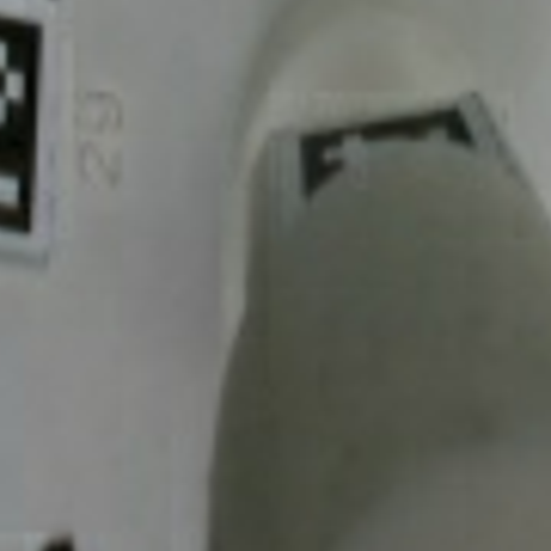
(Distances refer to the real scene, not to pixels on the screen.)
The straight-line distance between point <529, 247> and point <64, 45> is ten centimetres.
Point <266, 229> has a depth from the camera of eleven centimetres.
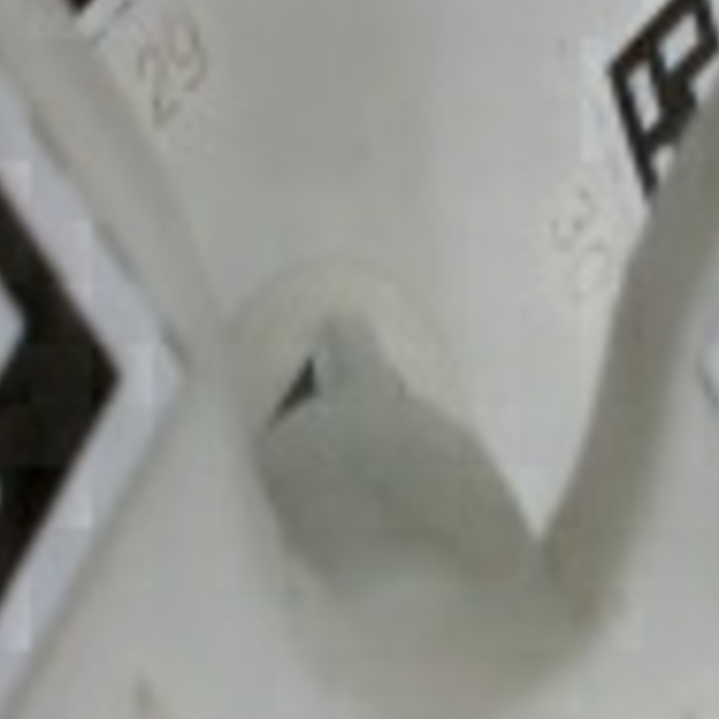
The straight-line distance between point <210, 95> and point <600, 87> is five centimetres.
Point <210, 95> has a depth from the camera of fourteen centimetres.
